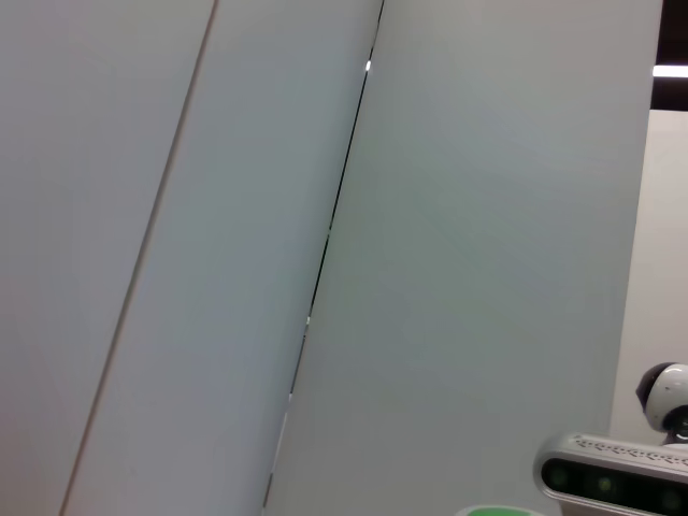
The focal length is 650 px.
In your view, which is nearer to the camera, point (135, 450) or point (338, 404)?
point (135, 450)

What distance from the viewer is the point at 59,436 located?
19.01 inches

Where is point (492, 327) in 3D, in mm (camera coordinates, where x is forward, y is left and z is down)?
(824, -196, 83)

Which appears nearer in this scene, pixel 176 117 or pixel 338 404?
pixel 176 117

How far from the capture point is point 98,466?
53.0 centimetres

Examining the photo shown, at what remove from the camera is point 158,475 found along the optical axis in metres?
0.61

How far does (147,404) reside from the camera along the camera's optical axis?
57.9cm

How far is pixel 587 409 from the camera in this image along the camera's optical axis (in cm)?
76.9

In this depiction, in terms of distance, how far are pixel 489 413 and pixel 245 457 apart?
0.30 m

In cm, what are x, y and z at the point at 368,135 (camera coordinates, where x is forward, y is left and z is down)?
(95.5, -4.6, -18.3)

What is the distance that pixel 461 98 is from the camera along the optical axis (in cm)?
92.2

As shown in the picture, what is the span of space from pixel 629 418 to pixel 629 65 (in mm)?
1956

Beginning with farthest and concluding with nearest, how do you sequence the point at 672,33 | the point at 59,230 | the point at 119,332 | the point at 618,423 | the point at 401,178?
the point at 672,33
the point at 618,423
the point at 401,178
the point at 119,332
the point at 59,230

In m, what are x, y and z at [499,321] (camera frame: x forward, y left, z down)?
(0.823, -0.204, 0.077)

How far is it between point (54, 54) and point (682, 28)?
4.43 metres

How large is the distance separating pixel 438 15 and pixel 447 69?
9.8 centimetres

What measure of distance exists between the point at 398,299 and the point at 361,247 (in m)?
0.09

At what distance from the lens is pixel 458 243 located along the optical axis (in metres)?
0.87

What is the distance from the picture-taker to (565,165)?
2.778 ft

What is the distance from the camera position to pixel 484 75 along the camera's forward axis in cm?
92.0

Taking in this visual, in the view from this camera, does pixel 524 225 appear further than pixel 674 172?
No

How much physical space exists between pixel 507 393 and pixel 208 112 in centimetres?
48.3

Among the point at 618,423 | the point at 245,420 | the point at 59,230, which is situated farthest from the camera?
the point at 618,423
